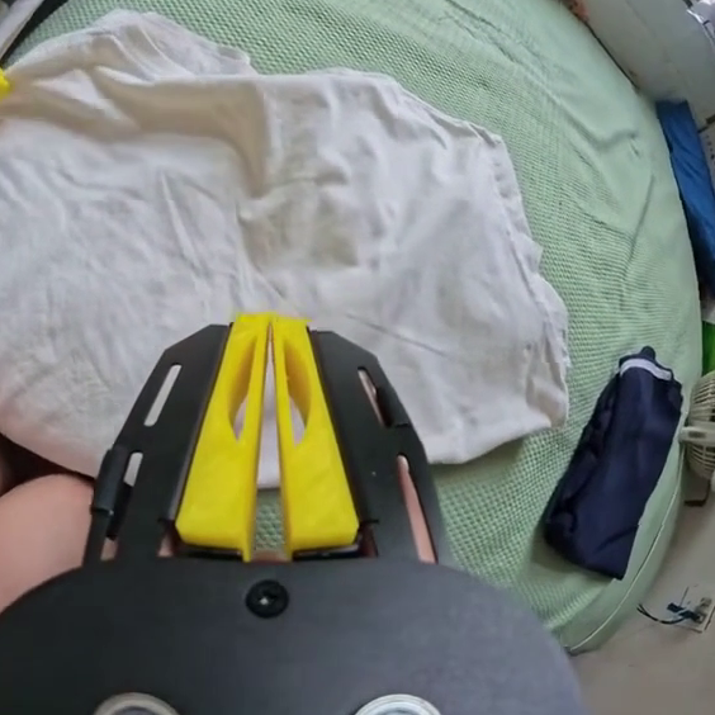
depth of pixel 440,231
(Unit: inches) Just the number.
10.7
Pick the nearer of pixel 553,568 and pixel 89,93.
pixel 89,93
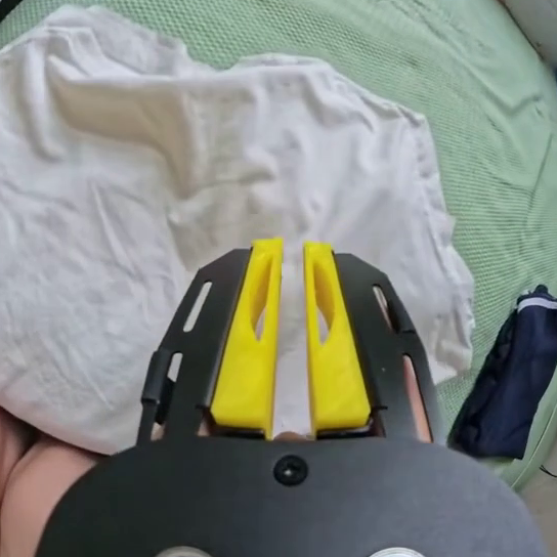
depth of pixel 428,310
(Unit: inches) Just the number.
9.0
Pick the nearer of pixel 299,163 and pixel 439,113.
pixel 299,163
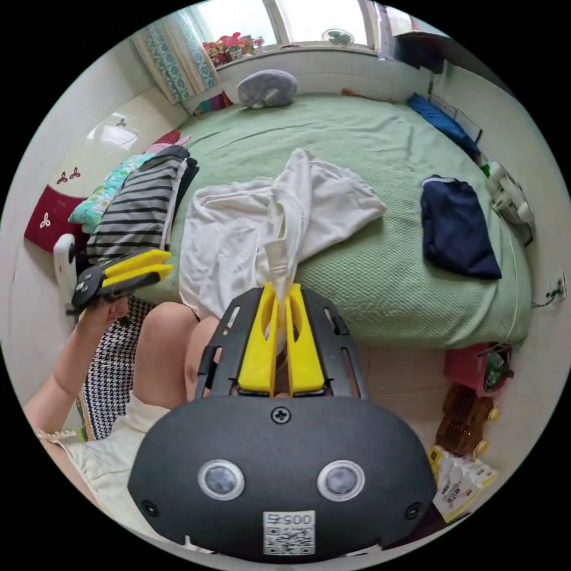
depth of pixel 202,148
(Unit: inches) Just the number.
21.2
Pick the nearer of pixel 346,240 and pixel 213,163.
pixel 346,240
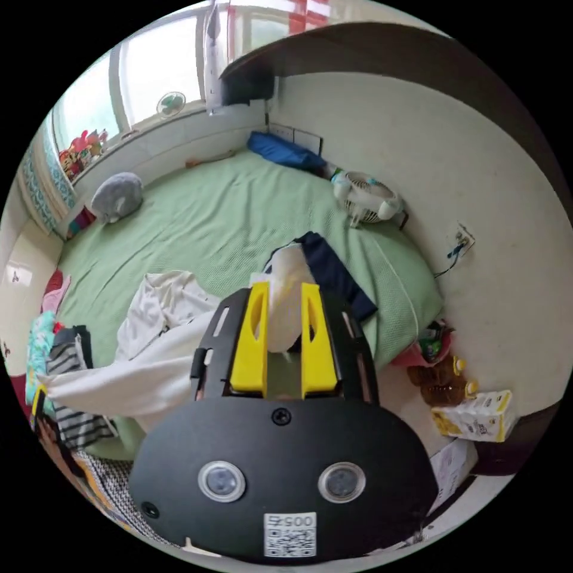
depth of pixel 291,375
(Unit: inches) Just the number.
13.1
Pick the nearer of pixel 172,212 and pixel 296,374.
pixel 296,374
